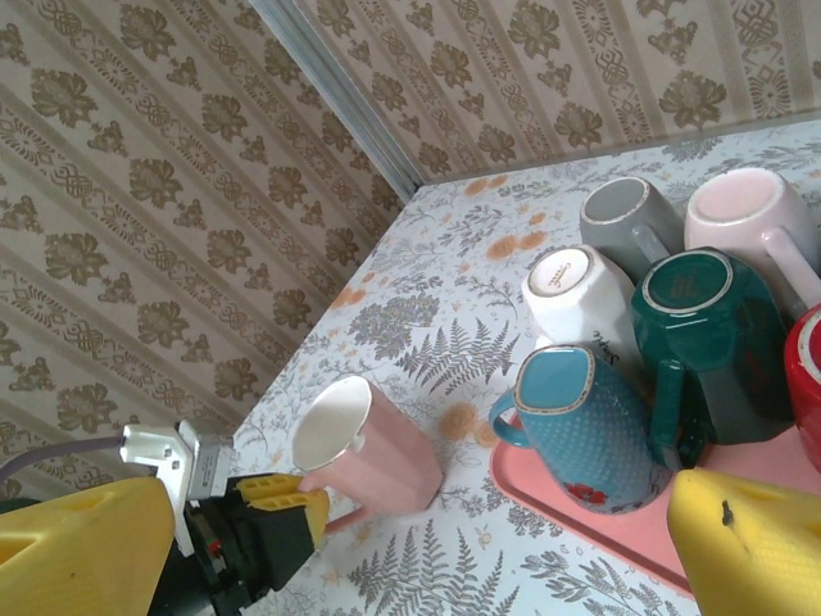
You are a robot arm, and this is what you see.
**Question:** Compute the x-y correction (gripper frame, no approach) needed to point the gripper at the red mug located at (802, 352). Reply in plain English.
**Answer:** The alignment correction needed for the red mug located at (802, 352) in gripper coordinates is 19.1 cm right and 5.1 cm down.

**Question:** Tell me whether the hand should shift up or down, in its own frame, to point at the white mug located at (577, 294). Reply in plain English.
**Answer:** In the tool frame, the vertical direction toward the white mug located at (577, 294) is down.

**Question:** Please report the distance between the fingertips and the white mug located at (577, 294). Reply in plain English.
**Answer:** From the end effector fingertips to the white mug located at (577, 294) it is 25.8 cm.

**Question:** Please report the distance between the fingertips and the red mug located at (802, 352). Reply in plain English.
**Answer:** From the end effector fingertips to the red mug located at (802, 352) it is 24.3 cm.

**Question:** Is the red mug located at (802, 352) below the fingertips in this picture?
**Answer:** No.

